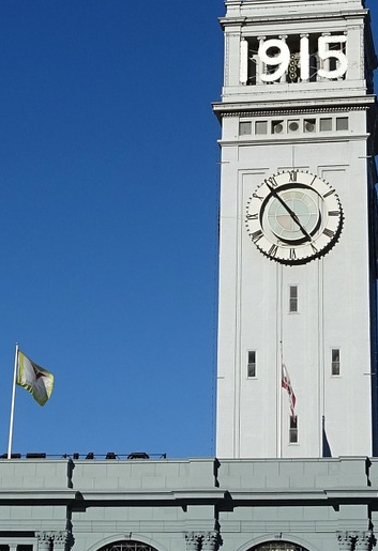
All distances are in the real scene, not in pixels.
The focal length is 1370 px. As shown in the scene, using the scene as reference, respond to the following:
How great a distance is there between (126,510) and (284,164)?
75.0 ft

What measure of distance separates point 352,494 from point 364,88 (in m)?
25.5

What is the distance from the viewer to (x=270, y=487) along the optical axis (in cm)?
6718

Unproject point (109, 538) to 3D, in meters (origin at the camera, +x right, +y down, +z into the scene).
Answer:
(-3.88, 12.94, 68.32)

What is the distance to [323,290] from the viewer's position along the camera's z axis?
7709cm

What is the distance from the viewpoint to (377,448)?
7619cm

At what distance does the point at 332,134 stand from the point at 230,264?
960cm

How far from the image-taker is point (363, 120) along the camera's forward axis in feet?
259

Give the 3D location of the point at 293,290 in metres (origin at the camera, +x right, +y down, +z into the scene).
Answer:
(5.94, 0.85, 77.57)

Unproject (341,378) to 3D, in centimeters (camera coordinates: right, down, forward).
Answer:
(835, 563, 7542)

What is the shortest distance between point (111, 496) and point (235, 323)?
13.9m

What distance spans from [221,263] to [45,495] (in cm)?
1767

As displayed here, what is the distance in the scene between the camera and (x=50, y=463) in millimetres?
69789

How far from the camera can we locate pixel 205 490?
219 feet

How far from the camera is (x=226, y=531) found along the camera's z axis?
67.1m

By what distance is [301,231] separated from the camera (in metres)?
78.1

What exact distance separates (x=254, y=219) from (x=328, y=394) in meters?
10.9

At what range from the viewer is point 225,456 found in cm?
7541
